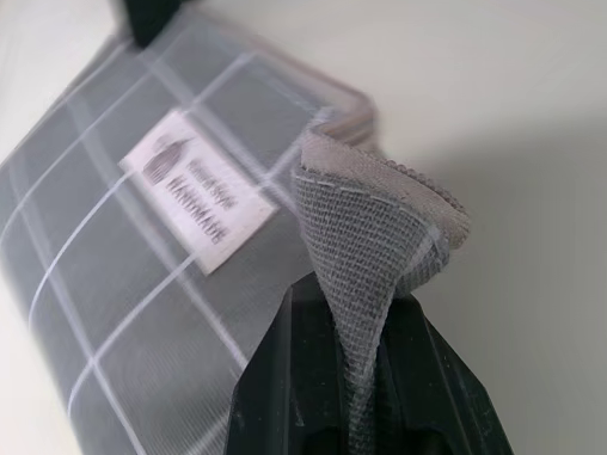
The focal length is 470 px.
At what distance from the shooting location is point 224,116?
0.491ft

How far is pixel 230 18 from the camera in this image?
0.159m

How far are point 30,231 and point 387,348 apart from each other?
167 mm

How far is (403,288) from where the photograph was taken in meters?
0.071

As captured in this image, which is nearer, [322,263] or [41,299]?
[322,263]

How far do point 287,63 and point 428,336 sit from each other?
0.095 metres

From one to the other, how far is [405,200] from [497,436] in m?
0.033

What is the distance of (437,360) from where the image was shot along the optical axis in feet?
0.210

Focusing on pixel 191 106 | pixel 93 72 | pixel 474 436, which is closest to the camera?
pixel 474 436

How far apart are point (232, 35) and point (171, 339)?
0.099 m

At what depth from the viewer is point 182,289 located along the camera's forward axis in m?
0.129

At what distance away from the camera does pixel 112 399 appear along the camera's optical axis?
126 millimetres

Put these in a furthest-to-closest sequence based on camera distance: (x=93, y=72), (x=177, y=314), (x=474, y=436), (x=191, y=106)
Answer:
1. (x=93, y=72)
2. (x=191, y=106)
3. (x=177, y=314)
4. (x=474, y=436)

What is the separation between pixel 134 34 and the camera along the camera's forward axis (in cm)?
18.0

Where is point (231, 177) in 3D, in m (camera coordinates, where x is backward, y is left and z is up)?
(-0.139, 0.021, 0.015)

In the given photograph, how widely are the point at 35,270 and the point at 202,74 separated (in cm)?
9.4

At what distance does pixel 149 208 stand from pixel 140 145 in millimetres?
30

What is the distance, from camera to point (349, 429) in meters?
0.063

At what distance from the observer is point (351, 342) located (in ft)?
0.218

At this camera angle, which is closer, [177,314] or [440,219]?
[440,219]

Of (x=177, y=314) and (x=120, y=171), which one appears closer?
(x=177, y=314)

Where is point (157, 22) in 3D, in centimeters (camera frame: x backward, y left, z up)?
(-18.0, 5.6, 7.8)

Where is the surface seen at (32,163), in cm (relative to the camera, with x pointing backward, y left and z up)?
(-20.1, 11.6, 2.8)
